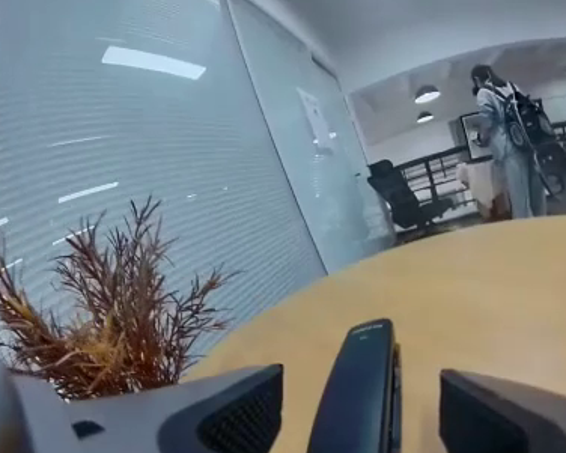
> Which is farther from the spot the photo was taken from, the spot at pixel (238,234) or the spot at pixel (437,50)?
The spot at pixel (437,50) is farther.
> Which is farther from the spot the photo was taken from, the spot at pixel (268,106) or the spot at pixel (346,88)?
The spot at pixel (346,88) is farther.
> Which is farther from the spot the photo was taken from, the spot at pixel (465,119) or the spot at pixel (366,77)?
The spot at pixel (366,77) is farther.
> The spot at pixel (419,220) is how far from the camera? Give it in centimeters.
It's roughly 214 cm from the lens.
> dist the spot at pixel (268,106) to the spot at pixel (465,119)? Give it in centimeters.
Somewhere around 182 cm.
